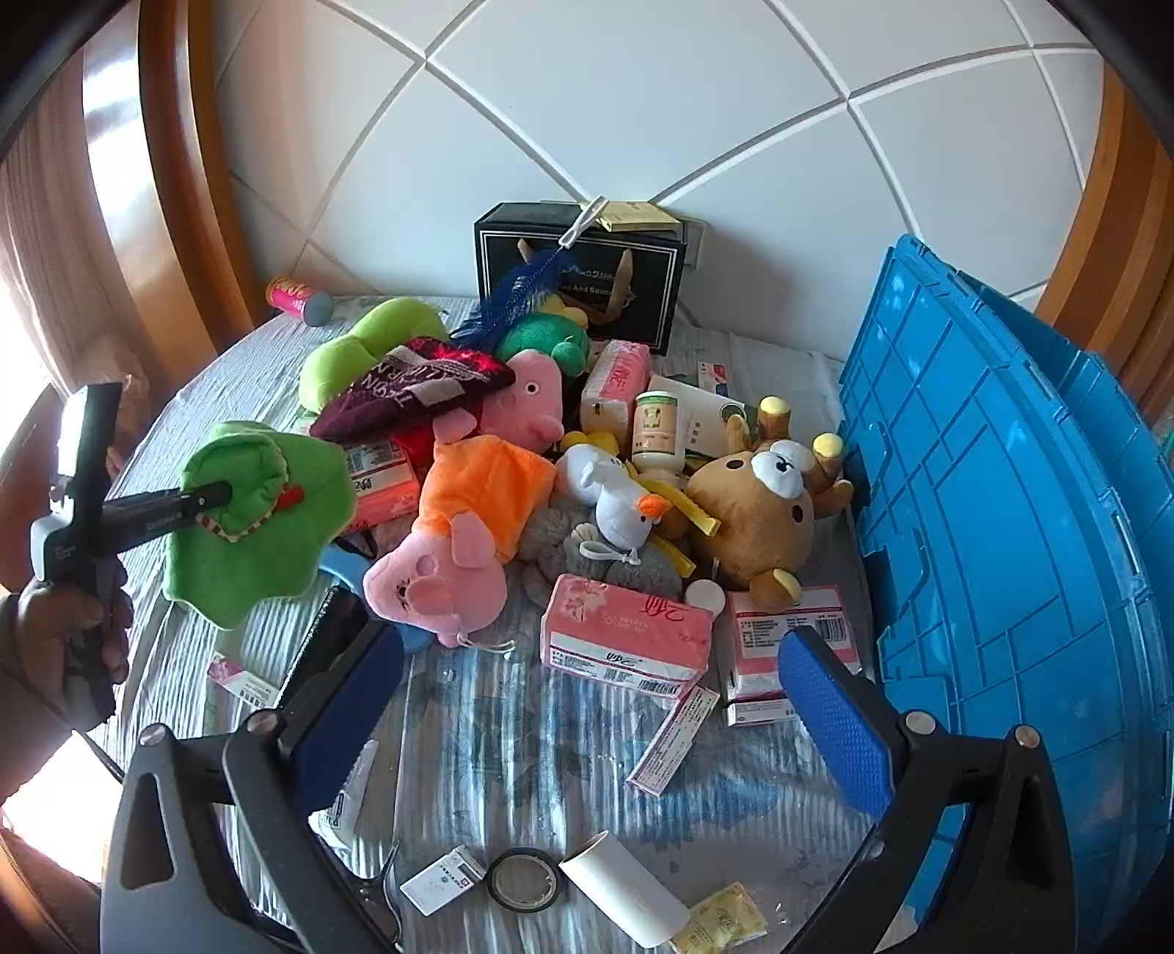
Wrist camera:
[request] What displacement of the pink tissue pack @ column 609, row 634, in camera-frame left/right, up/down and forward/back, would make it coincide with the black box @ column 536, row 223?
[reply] left by 3.0 inches, up by 16.5 inches and forward by 6.5 inches
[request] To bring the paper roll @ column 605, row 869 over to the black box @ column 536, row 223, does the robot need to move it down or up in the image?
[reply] up
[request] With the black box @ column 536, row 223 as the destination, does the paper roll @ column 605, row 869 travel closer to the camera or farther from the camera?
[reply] farther
